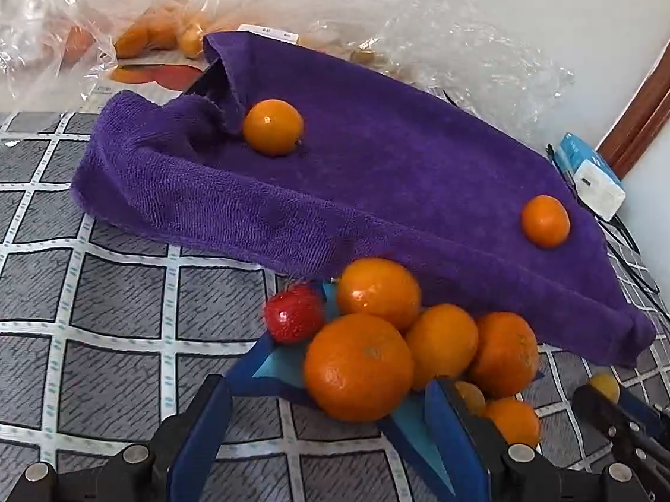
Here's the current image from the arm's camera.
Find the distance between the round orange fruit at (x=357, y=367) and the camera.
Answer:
It's about 11.7 cm away.
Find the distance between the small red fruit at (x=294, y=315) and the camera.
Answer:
It's about 13.0 cm away.
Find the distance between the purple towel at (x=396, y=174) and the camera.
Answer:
It's about 23.7 cm away.
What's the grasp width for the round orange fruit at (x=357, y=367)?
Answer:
Looks like 3.8 cm.
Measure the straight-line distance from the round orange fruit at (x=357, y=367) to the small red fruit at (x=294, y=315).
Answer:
I get 3.0 cm.
